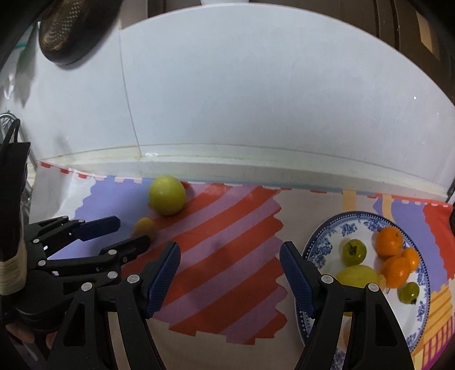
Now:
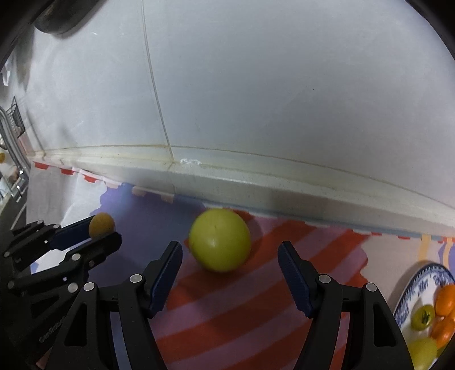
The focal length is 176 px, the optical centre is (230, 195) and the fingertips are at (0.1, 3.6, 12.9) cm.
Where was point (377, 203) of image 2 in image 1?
[280, 165]
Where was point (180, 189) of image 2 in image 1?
[145, 173]
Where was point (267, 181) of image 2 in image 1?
[196, 159]
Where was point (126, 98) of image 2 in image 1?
[109, 116]
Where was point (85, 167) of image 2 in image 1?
[78, 167]
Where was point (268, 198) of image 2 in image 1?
[198, 170]
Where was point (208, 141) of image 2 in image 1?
[161, 139]
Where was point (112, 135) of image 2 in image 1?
[99, 142]
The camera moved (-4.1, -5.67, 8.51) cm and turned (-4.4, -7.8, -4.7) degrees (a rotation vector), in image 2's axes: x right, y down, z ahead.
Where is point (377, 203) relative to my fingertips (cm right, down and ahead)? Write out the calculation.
In image 1: (280, 165)
Lens distortion: too large to triangulate
Estimated depth ≈ 11.8 cm
Right of the camera ≈ 13.5 cm
Down from the camera ≈ 0.7 cm
From the fingertips = (right, down, depth) - fingertips = (13.5, 0.7, 11.8) - (0.1, 3.6, 12.9) = (13.4, -2.9, -1.1) cm
Between the fingers? no
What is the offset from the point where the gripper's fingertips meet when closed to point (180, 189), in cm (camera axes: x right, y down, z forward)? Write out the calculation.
In image 1: (145, 173)
Lens distortion: too large to triangulate
Estimated depth ≈ 17.5 cm
Right of the camera = (x - centre x) * depth / focal length = (180 - 230) * 17.5 / 176 = -5.0 cm
Down from the camera = (y - centre y) * depth / focal length = (189 - 195) * 17.5 / 176 = -0.6 cm
From the fingertips = (right, down, depth) - fingertips = (-5.0, -0.6, 17.5) - (0.1, 3.6, 12.9) = (-5.1, -4.2, 4.6) cm
Between the fingers? no
